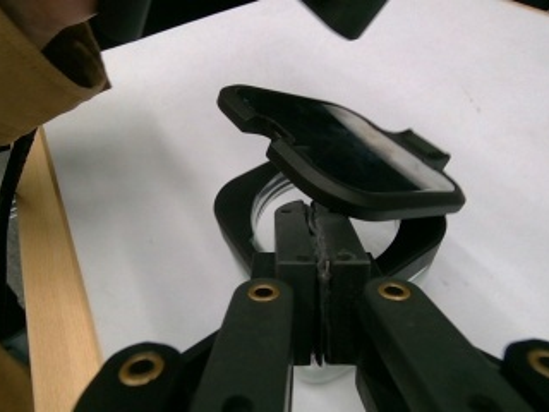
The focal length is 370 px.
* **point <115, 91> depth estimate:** 370 millimeters
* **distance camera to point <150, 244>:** 243 millimeters
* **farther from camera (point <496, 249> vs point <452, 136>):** point <452, 136>
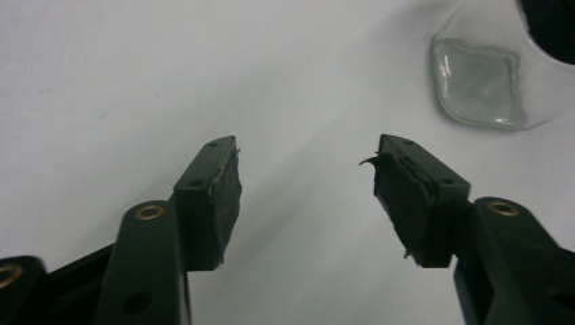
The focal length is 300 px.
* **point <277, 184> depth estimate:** 182 millimeters
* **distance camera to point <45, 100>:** 175 millimeters
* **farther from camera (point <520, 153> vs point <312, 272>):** point <520, 153>
